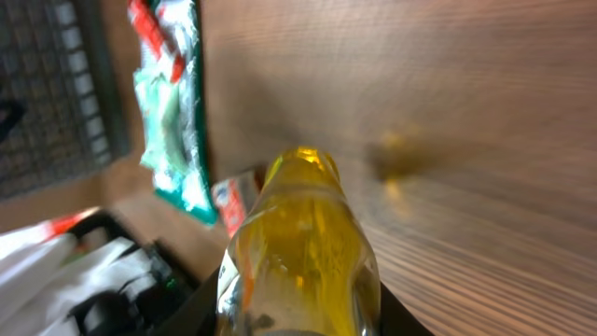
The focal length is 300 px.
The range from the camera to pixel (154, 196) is 55.0 cm.
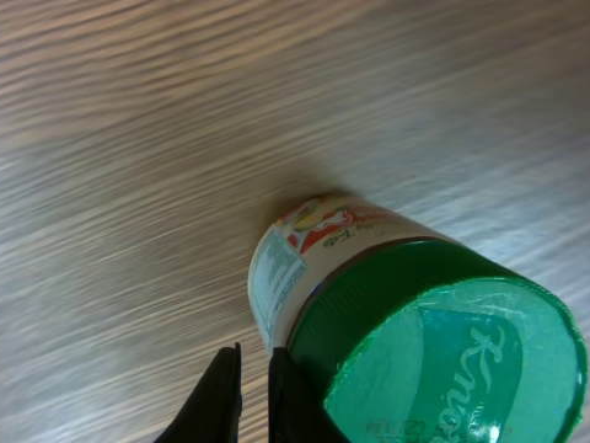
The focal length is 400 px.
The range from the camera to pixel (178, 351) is 15.9 cm.
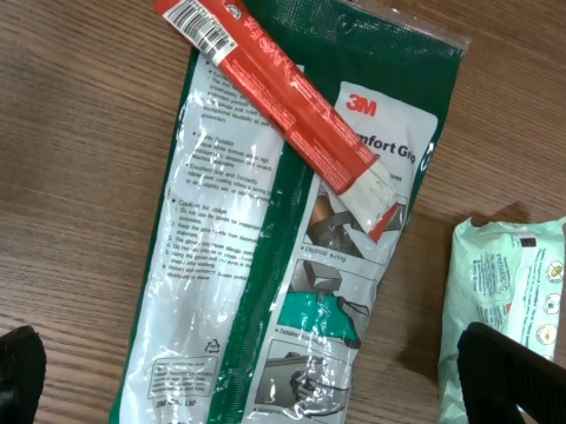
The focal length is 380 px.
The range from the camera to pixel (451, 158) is 22.9 cm.
